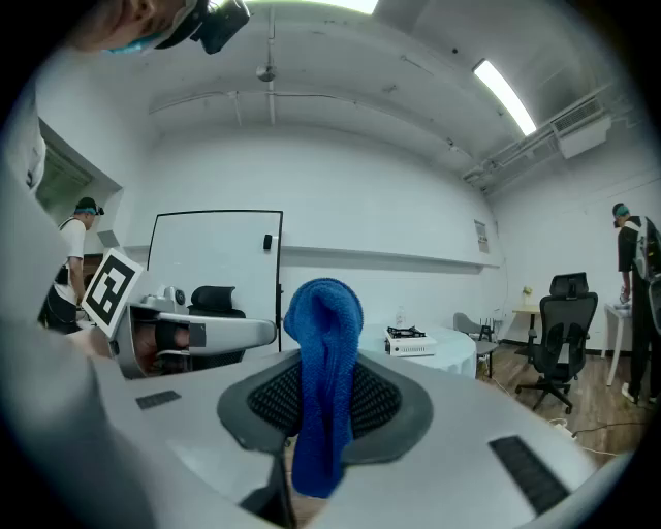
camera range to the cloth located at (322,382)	0.08 m.
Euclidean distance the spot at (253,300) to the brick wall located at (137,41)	Brick wall not found.
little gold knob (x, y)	Can't see any little gold knob.
